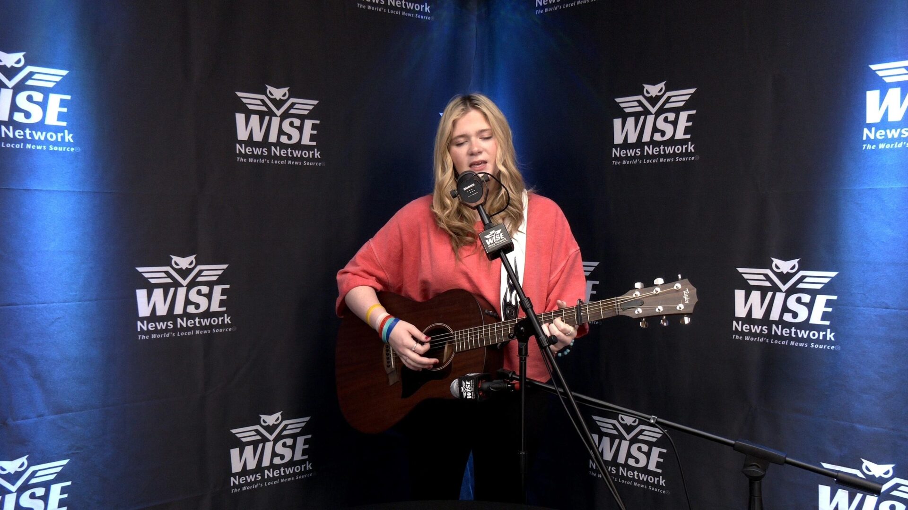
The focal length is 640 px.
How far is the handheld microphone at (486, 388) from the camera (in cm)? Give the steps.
Edge pixels: (449, 386), (515, 386)
Real span across the view ~ 16.3 cm
Apparent span = 515 - 449 = 66 px
Distance = focal length * real span / apparent span = 640 * 16.3 / 66 = 158.1 cm
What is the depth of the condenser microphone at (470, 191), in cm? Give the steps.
Edge pixels: (485, 172), (469, 207)
Real span across the view ~ 9.7 cm
Apparent span = sqrt((485 - 469)**2 + (207 - 172)**2) = 38 px
Distance = focal length * real span / apparent span = 640 * 9.7 / 38 = 163.4 cm
